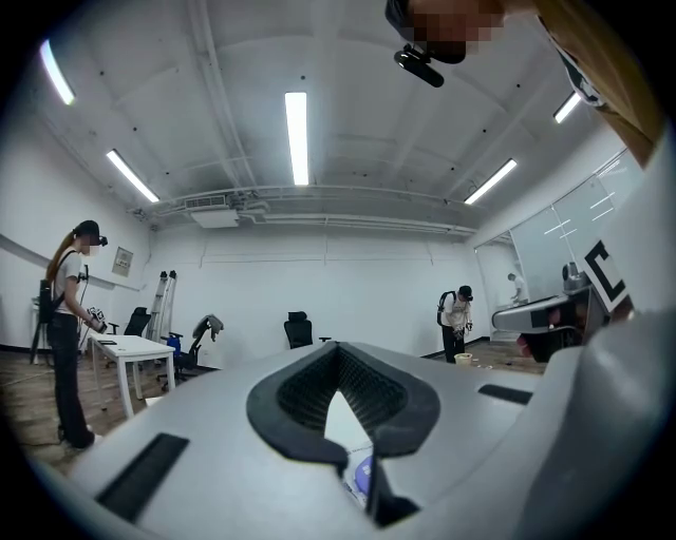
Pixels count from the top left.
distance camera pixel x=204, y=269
264 centimetres from the camera.
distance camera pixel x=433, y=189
331 centimetres from the camera.
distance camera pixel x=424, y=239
356 centimetres from the camera.
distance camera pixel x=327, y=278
296 centimetres from the camera.
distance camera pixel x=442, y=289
323 centimetres from the camera.
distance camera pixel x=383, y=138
217 centimetres from the camera.
